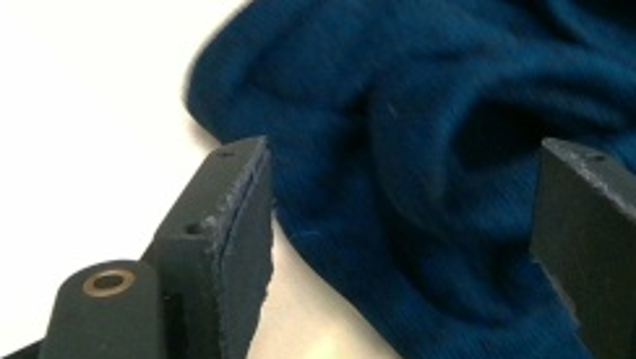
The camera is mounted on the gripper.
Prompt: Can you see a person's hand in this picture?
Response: No, there is no hand in view.

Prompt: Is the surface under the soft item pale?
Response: Yes, the surface is whitish.

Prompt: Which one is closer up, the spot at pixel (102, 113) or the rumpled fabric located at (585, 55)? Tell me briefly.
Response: The rumpled fabric located at (585, 55), I think.

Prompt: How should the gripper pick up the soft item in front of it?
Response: Pinch a raised fold gently and lift slowly so it doesn't snag or stretch.

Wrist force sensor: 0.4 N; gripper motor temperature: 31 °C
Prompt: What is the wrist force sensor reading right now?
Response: 0.4 N

